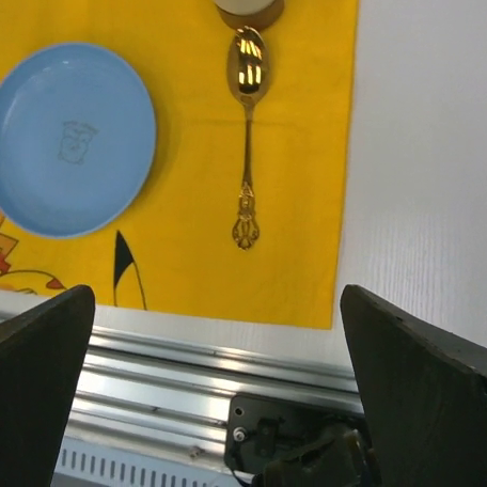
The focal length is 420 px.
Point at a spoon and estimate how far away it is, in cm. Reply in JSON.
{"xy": [249, 80], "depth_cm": 38.4}
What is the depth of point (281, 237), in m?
0.391
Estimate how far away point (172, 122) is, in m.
0.418
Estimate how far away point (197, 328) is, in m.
0.408
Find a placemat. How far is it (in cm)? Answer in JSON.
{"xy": [168, 256], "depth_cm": 41.5}
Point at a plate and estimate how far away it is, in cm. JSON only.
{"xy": [68, 131], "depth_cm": 44.0}
